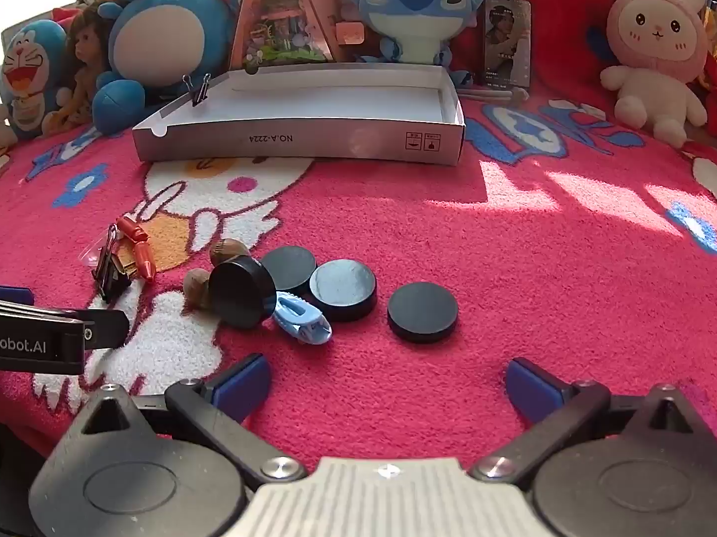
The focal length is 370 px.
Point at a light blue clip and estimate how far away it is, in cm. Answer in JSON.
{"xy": [302, 322], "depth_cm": 15.1}
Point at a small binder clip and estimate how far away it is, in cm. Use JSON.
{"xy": [198, 99], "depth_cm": 36.9}
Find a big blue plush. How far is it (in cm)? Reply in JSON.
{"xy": [156, 35], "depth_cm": 35.9}
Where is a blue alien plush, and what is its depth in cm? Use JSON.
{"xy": [420, 10], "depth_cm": 37.4}
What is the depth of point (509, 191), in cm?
26.0
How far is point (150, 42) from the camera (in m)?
0.361
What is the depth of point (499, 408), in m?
0.140
